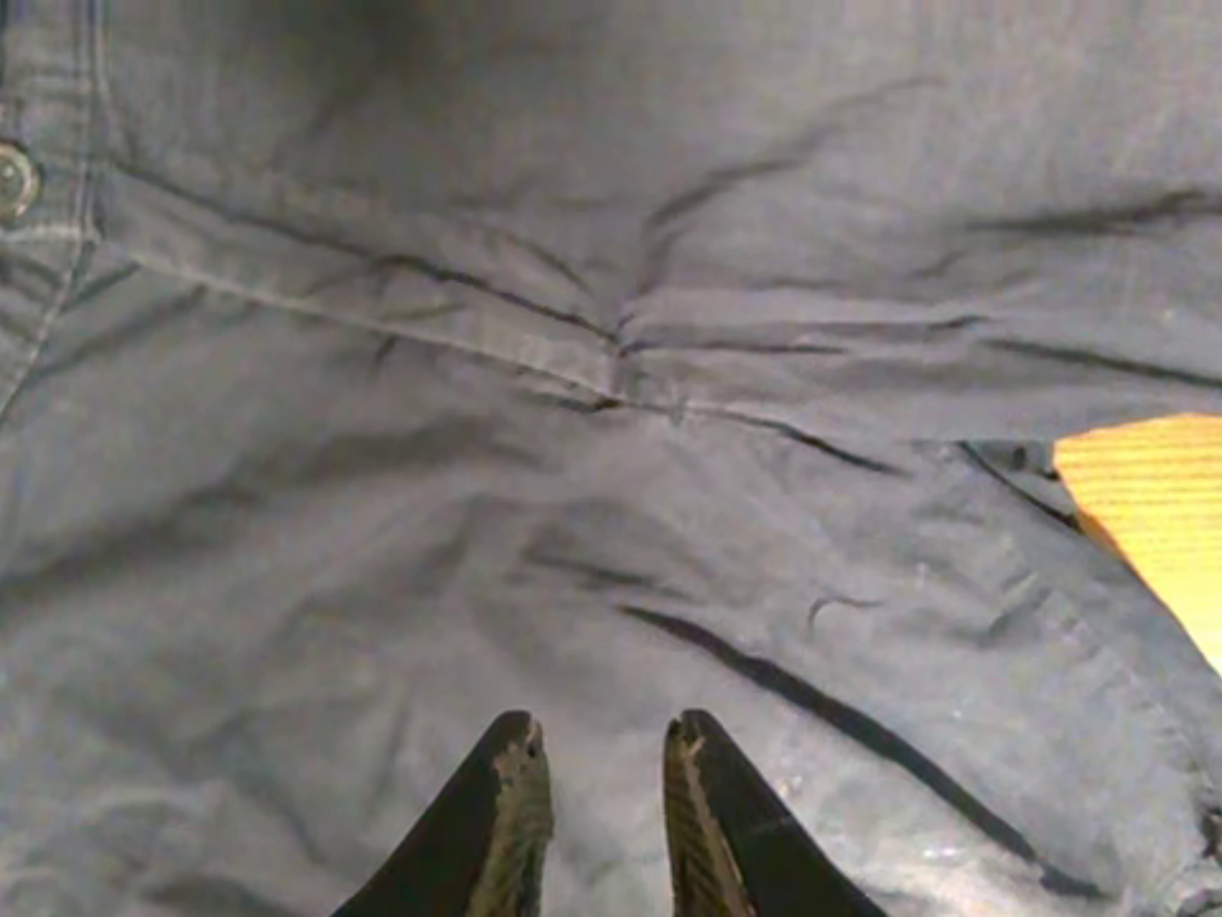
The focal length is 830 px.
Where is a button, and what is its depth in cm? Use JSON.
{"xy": [1, 177], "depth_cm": 20.6}
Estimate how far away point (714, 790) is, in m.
0.072
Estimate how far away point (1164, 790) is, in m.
0.320
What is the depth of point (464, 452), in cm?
24.1
